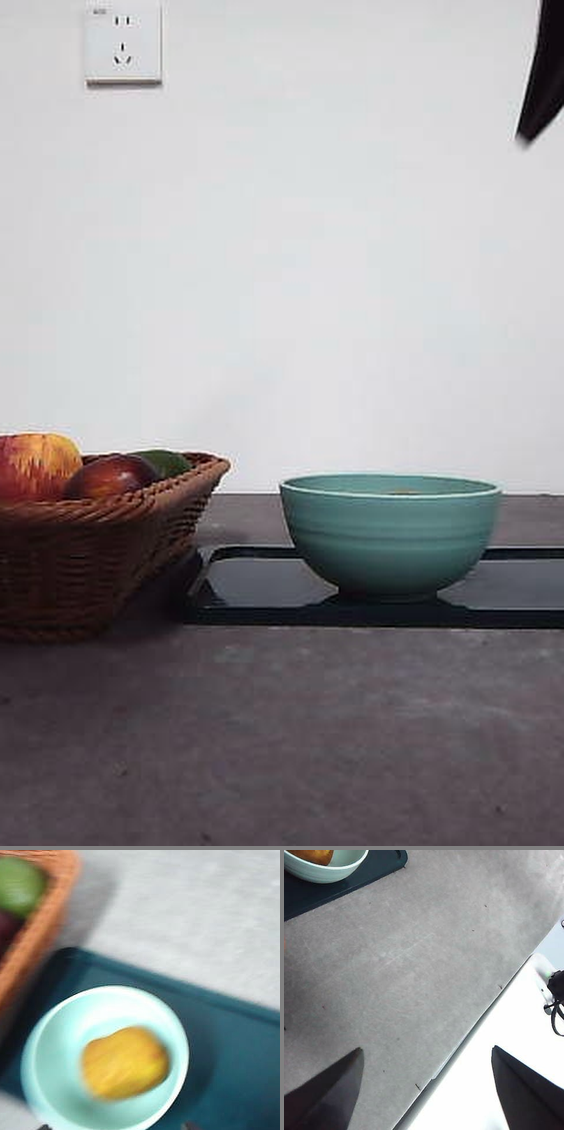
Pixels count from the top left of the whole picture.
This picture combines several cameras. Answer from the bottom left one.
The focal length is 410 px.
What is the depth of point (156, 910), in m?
0.412
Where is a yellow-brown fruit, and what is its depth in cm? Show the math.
Pixel: (14, 886)
Opposite edges: (3, 909), (23, 860)
Size in the image = sqrt((23 - 3)**2 + (909 - 860)**2) = 53 px
Physical size ~ 4.8 cm
Distance from the camera = focal length * physical size / size in the image = 410 * 4.8 / 53 = 37.1 cm
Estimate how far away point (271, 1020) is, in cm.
34.5
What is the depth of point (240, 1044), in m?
0.344
